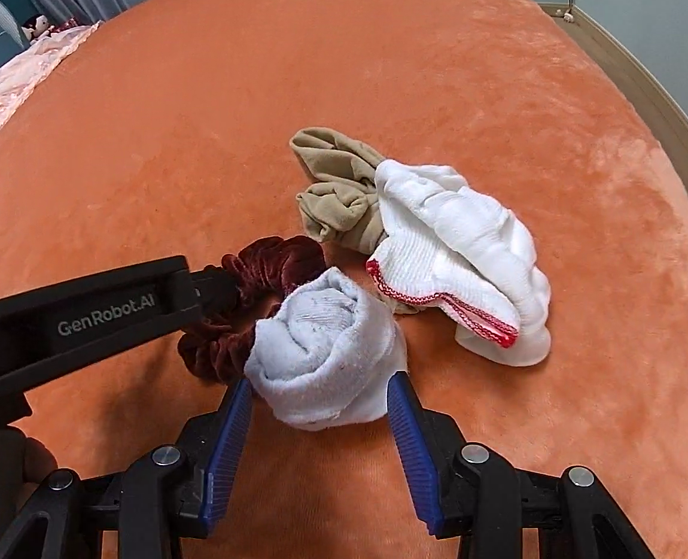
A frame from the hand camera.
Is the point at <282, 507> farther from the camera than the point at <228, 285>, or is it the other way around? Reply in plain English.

The farther one is the point at <228, 285>.

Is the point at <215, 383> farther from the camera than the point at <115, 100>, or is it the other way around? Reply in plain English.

The farther one is the point at <115, 100>.

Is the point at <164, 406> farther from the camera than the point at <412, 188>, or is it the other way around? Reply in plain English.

The farther one is the point at <164, 406>.

